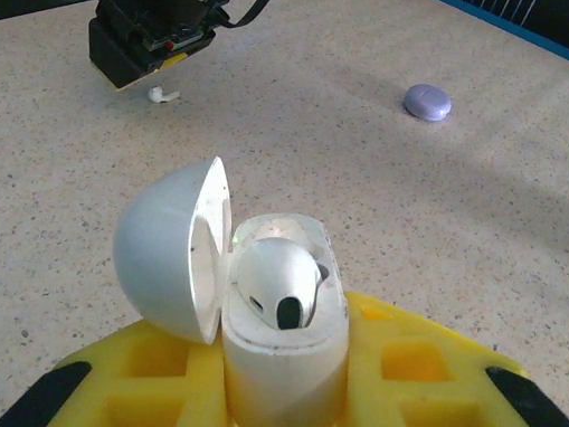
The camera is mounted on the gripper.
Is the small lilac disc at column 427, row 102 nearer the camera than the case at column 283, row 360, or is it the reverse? The case.
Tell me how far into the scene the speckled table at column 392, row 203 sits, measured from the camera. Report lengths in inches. ~14.8 inches.
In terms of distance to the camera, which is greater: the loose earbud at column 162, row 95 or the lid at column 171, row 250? The loose earbud.
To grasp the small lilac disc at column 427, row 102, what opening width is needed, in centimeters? ~5.0 centimeters.
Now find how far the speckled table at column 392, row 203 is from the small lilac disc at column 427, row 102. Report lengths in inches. ~5.6 inches.
